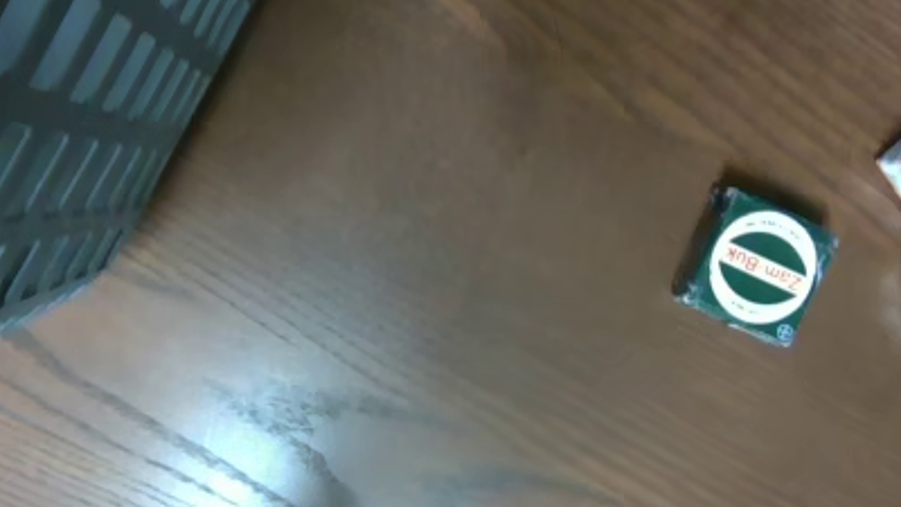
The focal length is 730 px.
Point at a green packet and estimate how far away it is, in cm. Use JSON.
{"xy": [757, 269], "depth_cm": 36.3}
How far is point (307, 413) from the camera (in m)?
0.379
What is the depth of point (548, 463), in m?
0.393
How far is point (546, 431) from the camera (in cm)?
39.1
